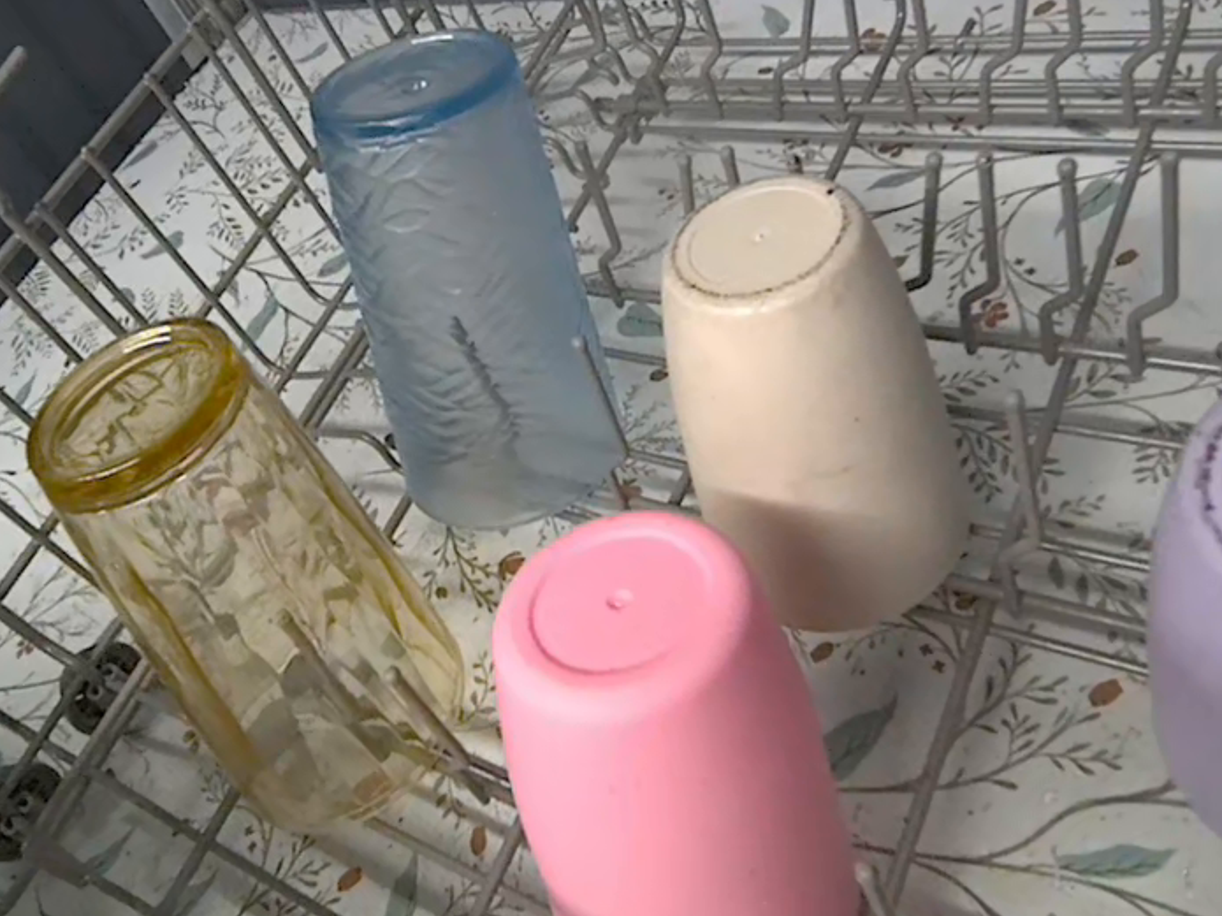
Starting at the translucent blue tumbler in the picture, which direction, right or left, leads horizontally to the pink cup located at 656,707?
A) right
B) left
A
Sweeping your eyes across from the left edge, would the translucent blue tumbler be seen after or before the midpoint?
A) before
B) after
A
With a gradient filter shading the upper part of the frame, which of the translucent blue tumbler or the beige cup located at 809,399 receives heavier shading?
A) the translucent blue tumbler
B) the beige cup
A
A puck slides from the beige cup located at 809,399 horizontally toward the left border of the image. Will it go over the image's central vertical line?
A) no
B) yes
B
